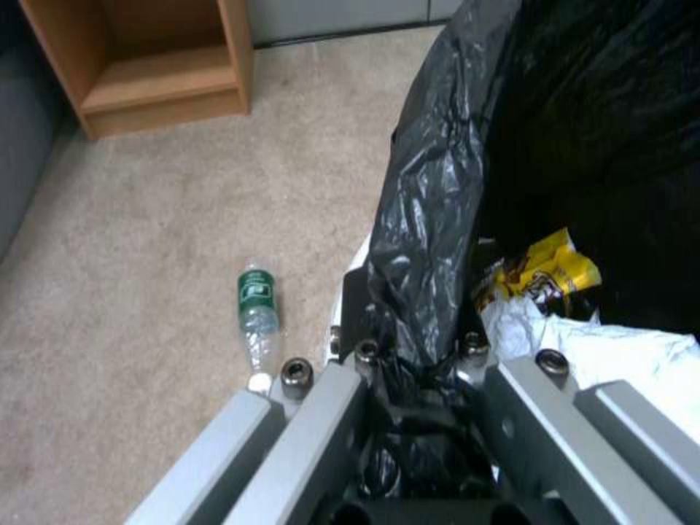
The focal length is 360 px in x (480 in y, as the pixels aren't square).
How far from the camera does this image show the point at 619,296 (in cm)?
22.7

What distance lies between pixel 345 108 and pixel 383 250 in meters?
0.81

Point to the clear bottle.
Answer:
(257,300)

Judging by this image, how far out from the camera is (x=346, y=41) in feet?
3.54

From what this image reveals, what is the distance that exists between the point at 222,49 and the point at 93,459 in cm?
79.1

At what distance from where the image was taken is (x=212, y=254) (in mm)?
629

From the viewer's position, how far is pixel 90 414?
0.48m

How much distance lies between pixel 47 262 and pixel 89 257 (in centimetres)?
7.6

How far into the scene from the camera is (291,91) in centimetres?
93.1

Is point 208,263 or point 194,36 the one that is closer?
point 208,263

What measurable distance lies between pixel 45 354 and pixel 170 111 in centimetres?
49.9

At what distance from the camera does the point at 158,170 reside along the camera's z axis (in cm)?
77.9

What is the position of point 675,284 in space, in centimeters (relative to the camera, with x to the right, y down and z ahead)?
(18.9, 0.5, 20.8)

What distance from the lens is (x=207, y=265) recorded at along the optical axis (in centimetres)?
61.4

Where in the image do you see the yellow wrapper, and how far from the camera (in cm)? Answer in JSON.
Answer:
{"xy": [543, 271], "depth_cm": 22.8}

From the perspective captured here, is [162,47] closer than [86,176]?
No

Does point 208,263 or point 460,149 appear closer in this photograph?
point 460,149

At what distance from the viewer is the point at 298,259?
0.61 meters

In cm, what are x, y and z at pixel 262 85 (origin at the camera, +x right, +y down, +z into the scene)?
(-23.5, -37.4, 96.1)
